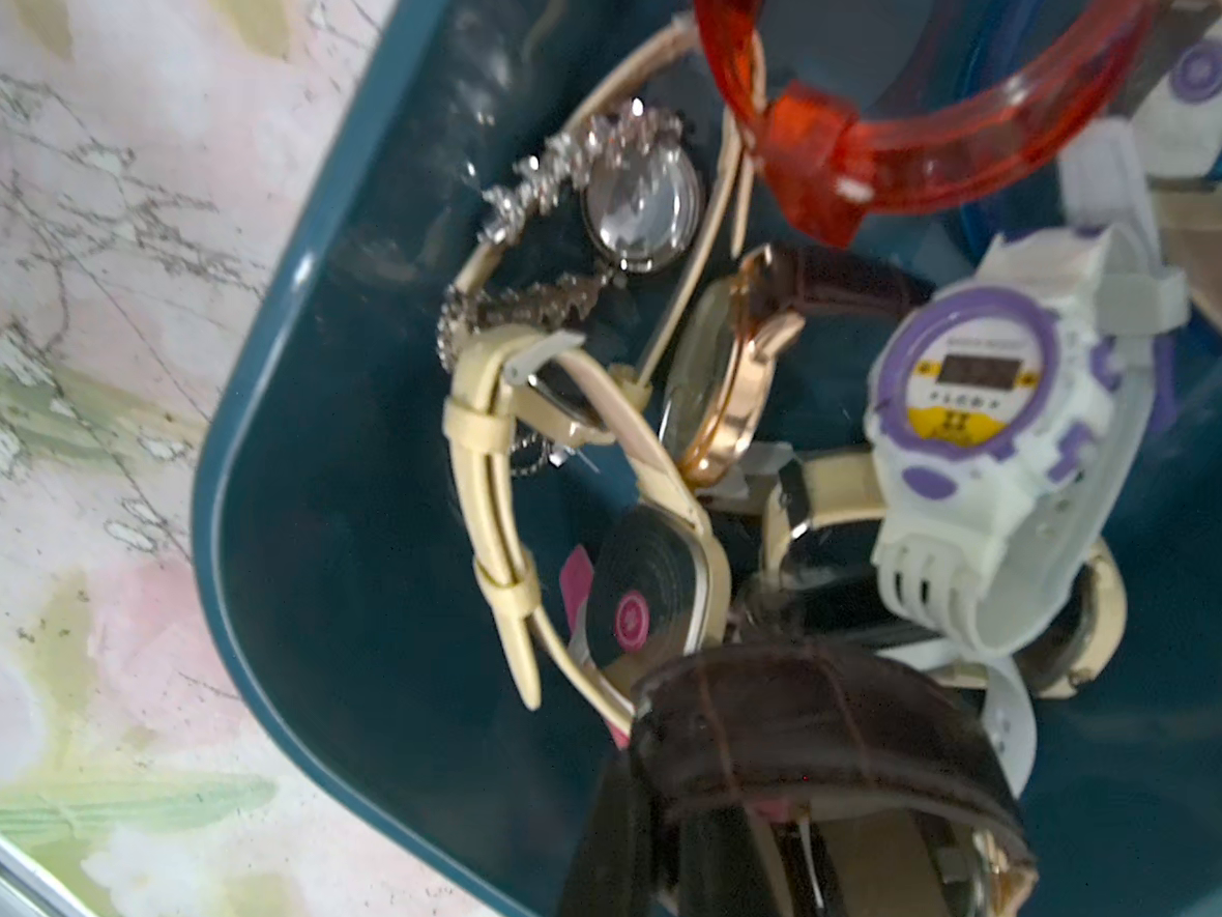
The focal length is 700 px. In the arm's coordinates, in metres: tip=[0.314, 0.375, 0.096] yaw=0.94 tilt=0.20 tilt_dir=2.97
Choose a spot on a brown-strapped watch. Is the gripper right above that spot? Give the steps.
Brown-strapped watch: pixel (818, 729)
Where the gripper would land: (673, 638)
Error right in the picture ~ 0.021 m
Error up in the picture ~ 0.014 m (as if seen from straight overhead; perspective puts the point's pixel below the landing spot)
Picture right, in the arm's axes = (cos(yaw), sin(yaw)) = (cos(0.94), sin(0.94)) = (0.590, 0.808)
Picture up, in the arm's axes = (-sin(yaw), cos(yaw)) = (-0.808, 0.590)
Move = error right * picture right + error up * picture up = 0.021 * (0.590, 0.808) + 0.014 * (-0.808, 0.590) = (0.001, 0.025) m
Goal = tip + move = (0.314, 0.375) + (0.001, 0.025) = (0.315, 0.400) m
Distance to move = sqrt(0.001**2 + 0.025**2) = 0.025 m
Lined up (within 0.02 m)? 0.025 >= 0.02, so no
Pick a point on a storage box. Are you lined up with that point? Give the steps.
Storage box: pixel (335, 427)
Where the gripper would land: (673, 638)
Error right in the picture ~ -0.063 m
Error up in the picture ~ 0.033 m
Picture right, in the arm's axes = (cos(yaw), sin(yaw)) = (cos(0.94), sin(0.94)) = (0.590, 0.808)
Picture up, in the arm's axes = (-sin(yaw), cos(yaw)) = (-0.808, 0.590)
Move = error right * picture right + error up * picture up = -0.063 * (0.590, 0.808) + 0.033 * (-0.808, 0.590) = (-0.064, -0.031) m
Goal = tip + move = (0.314, 0.375) + (-0.064, -0.031) = (0.250, 0.344) m
Distance to move = sqrt((-0.064)**2 + (-0.031)**2) = 0.071 m
Lined up (within 0.02 m)? 0.071 >= 0.02, so no
